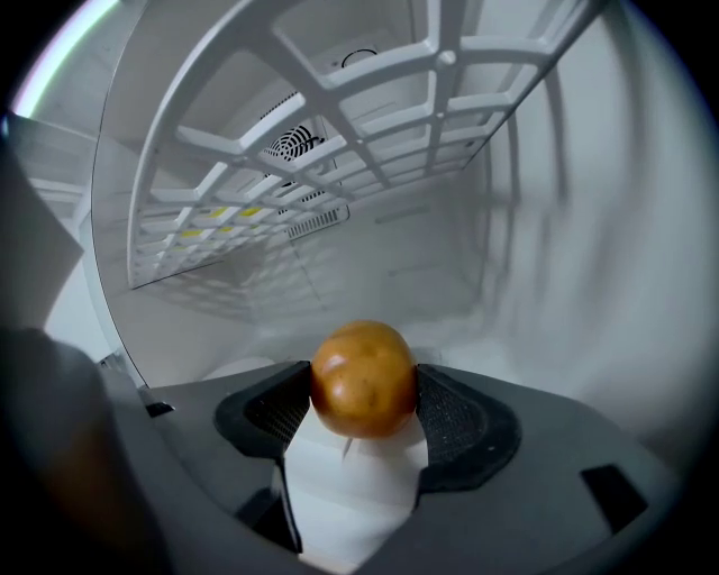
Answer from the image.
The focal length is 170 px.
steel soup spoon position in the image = No steel soup spoon in this image.
